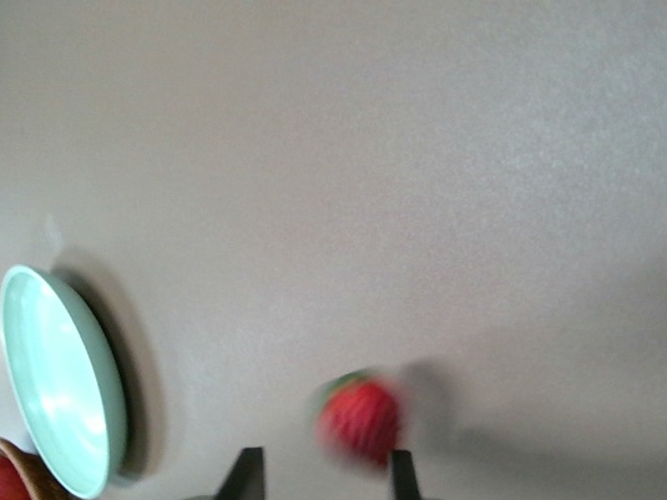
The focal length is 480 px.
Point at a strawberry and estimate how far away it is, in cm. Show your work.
Pixel: (358, 427)
Opposite edges: (347, 456), (375, 377)
Apparent size = √((375 - 347)² + (456 - 377)²) = 84 px
Actual size ≈ 3.1 cm
Depth = focal length · actual size / apparent size = 480 · 3.1 / 84 = 17.7 cm
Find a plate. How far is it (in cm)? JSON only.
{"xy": [59, 355], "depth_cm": 46.2}
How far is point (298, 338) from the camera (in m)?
0.249
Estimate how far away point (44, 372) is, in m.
0.489
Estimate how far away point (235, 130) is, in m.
0.248
